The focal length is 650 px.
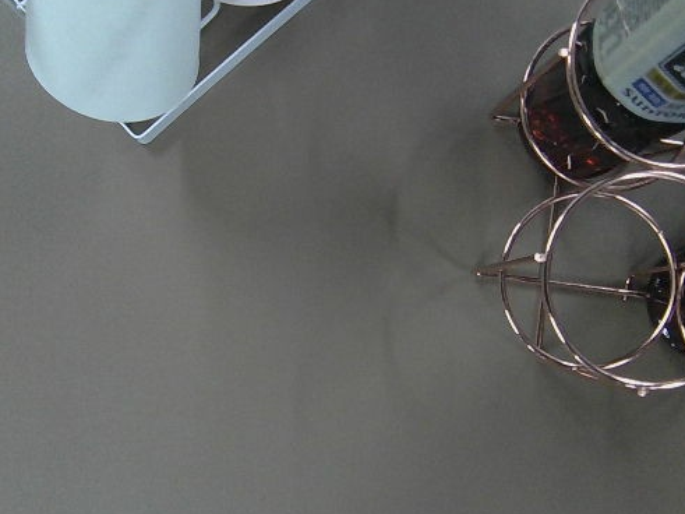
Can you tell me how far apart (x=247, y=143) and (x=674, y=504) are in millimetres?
317

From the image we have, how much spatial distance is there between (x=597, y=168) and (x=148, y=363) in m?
0.265

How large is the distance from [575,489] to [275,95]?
28.1 centimetres

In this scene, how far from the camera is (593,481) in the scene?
1.222ft

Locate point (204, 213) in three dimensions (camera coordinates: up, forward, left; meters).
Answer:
(0.025, 0.369, 0.079)

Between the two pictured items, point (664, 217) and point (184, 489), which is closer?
point (184, 489)

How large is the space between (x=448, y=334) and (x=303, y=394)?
89mm

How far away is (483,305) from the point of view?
0.375 m

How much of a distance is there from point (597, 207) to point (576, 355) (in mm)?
89

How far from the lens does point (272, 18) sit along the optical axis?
374 mm

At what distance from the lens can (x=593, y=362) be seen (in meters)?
0.376

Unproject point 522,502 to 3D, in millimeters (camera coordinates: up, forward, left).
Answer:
(-138, 370, -101)

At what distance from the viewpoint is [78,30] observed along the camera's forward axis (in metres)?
0.236

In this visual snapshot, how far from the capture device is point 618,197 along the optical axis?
371mm

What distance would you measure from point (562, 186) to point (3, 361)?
33.5cm

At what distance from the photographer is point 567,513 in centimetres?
37.1

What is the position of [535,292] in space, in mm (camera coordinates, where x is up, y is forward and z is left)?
(-20, 377, -109)

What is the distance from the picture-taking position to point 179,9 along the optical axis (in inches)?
9.59

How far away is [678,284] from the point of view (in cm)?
36.7

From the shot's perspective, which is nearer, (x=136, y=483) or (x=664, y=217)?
(x=136, y=483)
